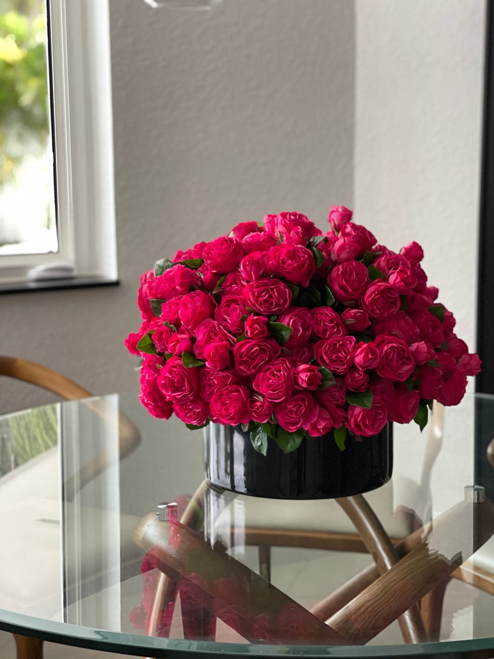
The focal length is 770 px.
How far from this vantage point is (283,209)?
2.94m

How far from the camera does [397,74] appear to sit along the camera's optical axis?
9.12ft

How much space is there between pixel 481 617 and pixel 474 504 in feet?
1.14

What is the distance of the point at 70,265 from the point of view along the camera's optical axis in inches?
101

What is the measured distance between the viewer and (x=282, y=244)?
100 cm

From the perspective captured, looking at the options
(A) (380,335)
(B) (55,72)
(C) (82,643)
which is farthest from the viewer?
(B) (55,72)

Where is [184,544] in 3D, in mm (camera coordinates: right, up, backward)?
(-84, -293, -1043)

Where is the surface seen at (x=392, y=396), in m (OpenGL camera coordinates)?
(0.19, -0.09, -1.01)

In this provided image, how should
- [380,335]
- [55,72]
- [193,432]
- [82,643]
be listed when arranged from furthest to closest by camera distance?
[55,72] > [193,432] > [380,335] > [82,643]

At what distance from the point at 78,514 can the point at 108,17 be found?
1.84m

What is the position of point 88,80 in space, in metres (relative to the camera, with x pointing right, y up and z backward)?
(-0.53, 0.83, -2.56)

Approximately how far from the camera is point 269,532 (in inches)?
43.4

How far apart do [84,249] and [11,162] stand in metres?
0.37

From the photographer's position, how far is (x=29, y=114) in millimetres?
2512

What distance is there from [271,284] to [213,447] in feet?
0.94

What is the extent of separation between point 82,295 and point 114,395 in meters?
0.71

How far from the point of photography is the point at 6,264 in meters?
2.51

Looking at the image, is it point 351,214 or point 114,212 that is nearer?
point 351,214

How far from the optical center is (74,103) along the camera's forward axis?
2.55 m

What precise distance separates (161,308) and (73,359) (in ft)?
4.90

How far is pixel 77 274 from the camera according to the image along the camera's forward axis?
262 centimetres

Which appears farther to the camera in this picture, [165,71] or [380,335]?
[165,71]

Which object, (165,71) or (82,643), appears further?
(165,71)
